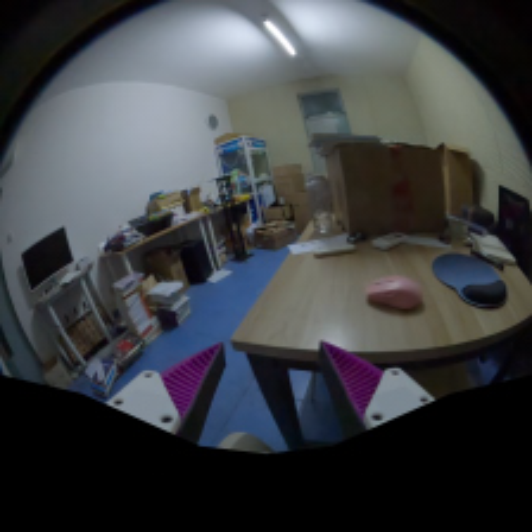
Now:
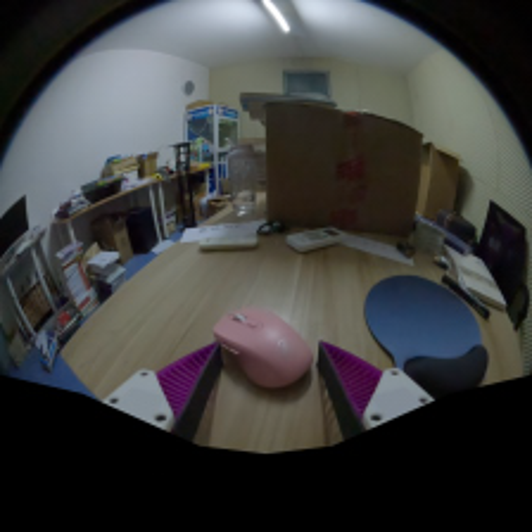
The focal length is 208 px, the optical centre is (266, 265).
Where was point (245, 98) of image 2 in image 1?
[317, 139]
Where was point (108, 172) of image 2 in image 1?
[153, 207]
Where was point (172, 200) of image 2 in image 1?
[218, 232]
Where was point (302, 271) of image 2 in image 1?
[392, 260]
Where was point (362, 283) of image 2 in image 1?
[426, 261]
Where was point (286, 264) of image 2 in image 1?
[380, 257]
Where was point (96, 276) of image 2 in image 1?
[157, 306]
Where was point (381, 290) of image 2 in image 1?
[438, 263]
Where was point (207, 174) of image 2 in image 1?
[248, 205]
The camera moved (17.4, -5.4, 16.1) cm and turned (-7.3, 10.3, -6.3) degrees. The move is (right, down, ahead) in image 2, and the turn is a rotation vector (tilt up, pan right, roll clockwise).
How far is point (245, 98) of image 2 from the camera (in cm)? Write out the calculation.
Same point in image 1: (317, 139)
Lens distortion: too large to triangulate
Depth by eye: about 40.5 cm
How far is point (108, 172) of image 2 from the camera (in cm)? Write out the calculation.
Same point in image 1: (153, 207)
Lens distortion: too large to triangulate
Depth by eye: about 156.8 cm
